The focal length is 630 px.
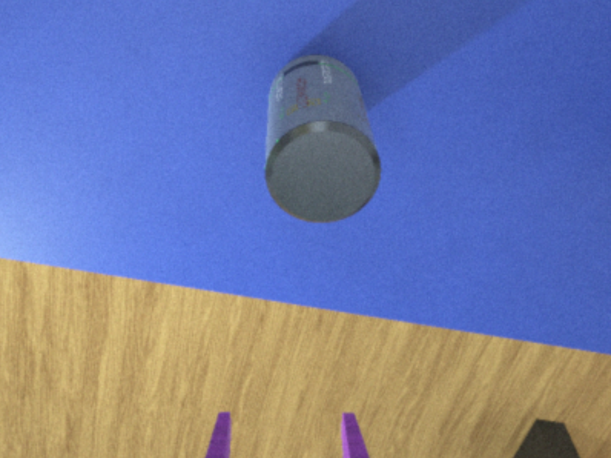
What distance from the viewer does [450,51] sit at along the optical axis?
1.443 ft

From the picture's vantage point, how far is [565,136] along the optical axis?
1.572ft

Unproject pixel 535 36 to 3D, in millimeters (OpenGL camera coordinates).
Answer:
(158, 134, -436)

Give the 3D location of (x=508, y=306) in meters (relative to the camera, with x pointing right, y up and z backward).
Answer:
(0.179, -0.068, -0.571)

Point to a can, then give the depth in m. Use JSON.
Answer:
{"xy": [320, 142], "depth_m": 0.341}

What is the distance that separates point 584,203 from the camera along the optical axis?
0.513 metres

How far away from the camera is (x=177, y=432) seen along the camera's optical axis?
182.7 cm

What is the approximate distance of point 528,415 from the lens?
1818 mm

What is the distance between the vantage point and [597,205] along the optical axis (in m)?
0.514

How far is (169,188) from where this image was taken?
493 millimetres

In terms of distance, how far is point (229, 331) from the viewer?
161.7 cm
